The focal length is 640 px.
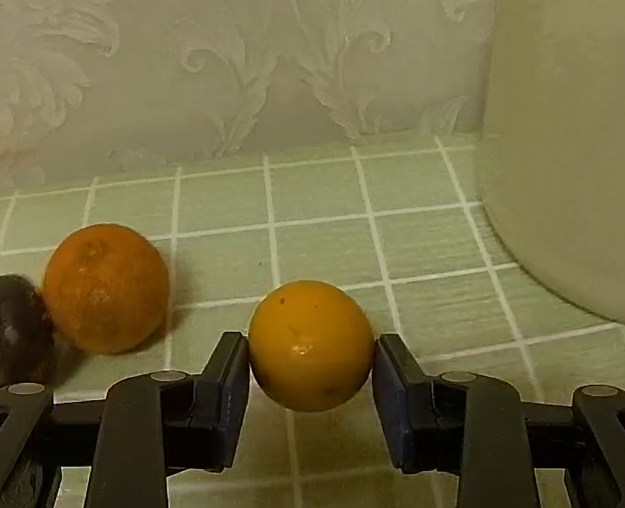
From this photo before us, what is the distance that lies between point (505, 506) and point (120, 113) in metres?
0.249

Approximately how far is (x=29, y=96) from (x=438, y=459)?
23.8cm

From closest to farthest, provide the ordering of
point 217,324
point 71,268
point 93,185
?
point 71,268, point 217,324, point 93,185

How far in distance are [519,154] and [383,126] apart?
10.4 cm

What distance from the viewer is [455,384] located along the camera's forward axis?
3.95 inches

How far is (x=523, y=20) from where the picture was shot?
0.171m

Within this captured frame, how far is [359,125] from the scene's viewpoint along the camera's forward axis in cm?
29.1

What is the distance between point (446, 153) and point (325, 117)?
0.187ft

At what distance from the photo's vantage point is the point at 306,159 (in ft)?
0.891

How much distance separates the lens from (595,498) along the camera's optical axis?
74 mm

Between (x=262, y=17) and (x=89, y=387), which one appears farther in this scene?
(x=262, y=17)

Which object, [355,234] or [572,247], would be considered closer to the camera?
[572,247]

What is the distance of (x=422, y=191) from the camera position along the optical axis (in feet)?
0.831

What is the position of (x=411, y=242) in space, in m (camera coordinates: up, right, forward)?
(0.004, 0.036, 0.234)

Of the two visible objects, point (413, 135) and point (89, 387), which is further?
point (413, 135)

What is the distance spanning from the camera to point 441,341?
203mm

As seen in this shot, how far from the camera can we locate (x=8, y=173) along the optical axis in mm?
286

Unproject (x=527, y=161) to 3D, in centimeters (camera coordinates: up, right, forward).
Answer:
(2.8, 6.7, 19.4)

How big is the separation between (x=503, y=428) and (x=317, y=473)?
10.2 centimetres

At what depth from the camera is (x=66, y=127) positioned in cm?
27.4

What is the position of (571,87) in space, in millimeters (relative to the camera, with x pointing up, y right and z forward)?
(44, 70, 160)

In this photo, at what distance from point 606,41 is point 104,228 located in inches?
6.20

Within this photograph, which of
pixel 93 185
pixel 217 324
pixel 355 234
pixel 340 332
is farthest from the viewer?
pixel 93 185
